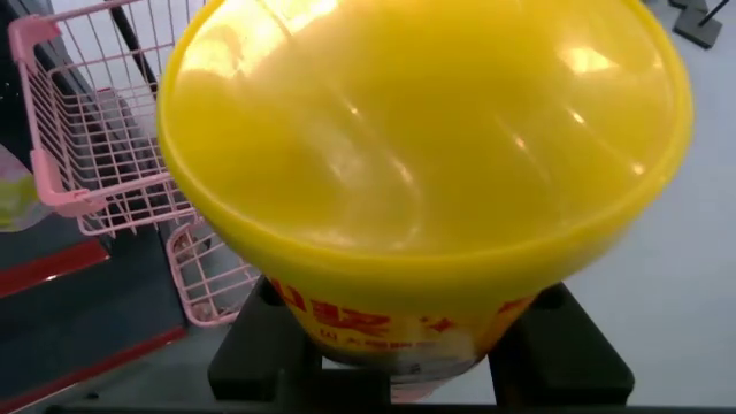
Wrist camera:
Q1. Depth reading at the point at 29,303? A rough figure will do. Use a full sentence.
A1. The picture puts the point at 29,303 at a depth of 0.88 m.

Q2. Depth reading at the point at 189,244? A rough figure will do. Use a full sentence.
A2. From where the picture was taken, the point at 189,244 is about 1.03 m away.

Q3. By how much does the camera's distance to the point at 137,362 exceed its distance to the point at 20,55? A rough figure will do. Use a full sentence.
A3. The point at 137,362 is more remote from the camera than the point at 20,55 by 0.49 m.

